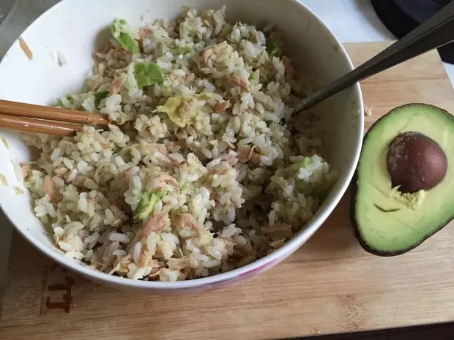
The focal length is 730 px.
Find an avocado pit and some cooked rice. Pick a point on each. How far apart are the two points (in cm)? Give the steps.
Avocado pit: at (415, 162), depth ≈ 40.8 cm
Cooked rice: at (181, 153), depth ≈ 40.1 cm
Difference across the image ≈ 13.0 cm
Depth difference = 40.8 - 40.1 = 0.7 cm
Total distance = √(difference across the image² + depth difference²) = √(13.0² + 0.7²) = 13.0 cm
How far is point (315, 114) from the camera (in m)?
0.43
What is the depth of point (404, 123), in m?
0.42
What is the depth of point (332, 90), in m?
0.40
